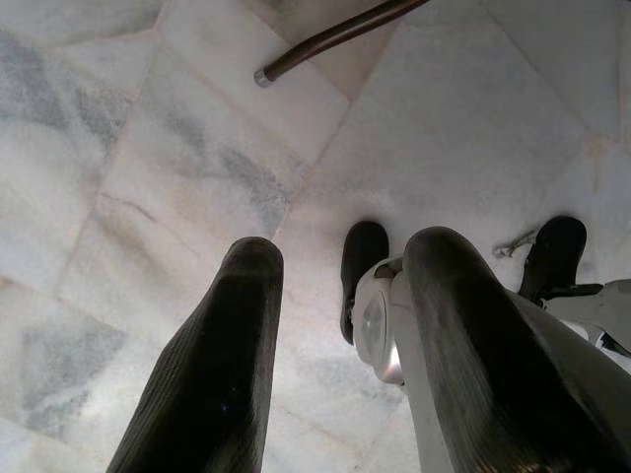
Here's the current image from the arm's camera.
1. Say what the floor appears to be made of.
It appears to be made of marble or similar stone tiles.
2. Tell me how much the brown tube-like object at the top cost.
I can't tell its price from the photo.
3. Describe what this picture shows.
Two dark gripper fingers reach over a pale, veined tiled floor, with a brown tube-like leg at the top and parts of a white and grey device with black feet at the lower right.
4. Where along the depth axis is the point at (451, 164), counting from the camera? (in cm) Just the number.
61.4
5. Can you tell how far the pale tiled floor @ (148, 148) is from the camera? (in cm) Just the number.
62.1
